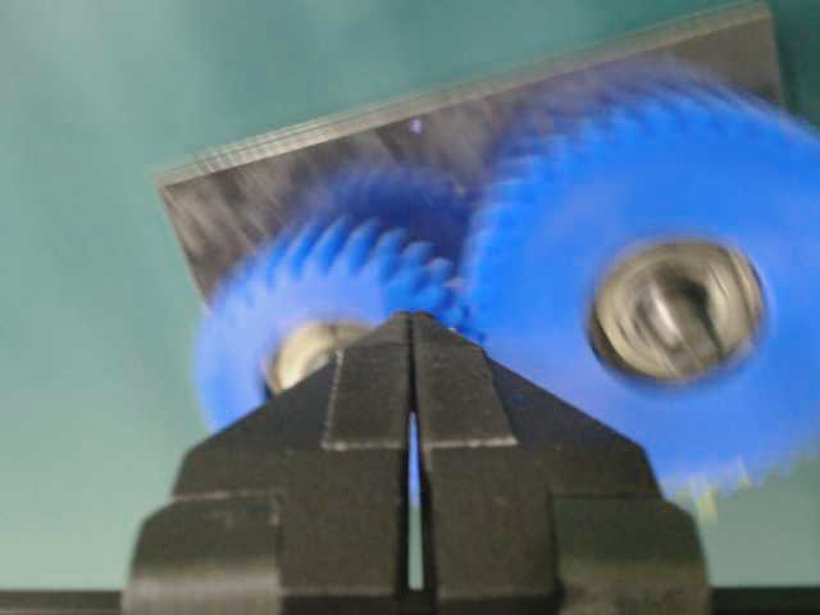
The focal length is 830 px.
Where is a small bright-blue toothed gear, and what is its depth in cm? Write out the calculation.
Position in the image: (337, 272)
Edge pixels: (197, 354), (431, 250)
Apparent size = √((431 - 197)² + (354 - 250)²) = 256 px
Physical size ≈ 5.4 cm
Depth = focal length × physical size / apparent size = 830 × 5.4 / 256 = 17.5 cm
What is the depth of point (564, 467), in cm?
8.7
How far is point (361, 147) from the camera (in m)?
0.194
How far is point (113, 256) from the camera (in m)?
0.234
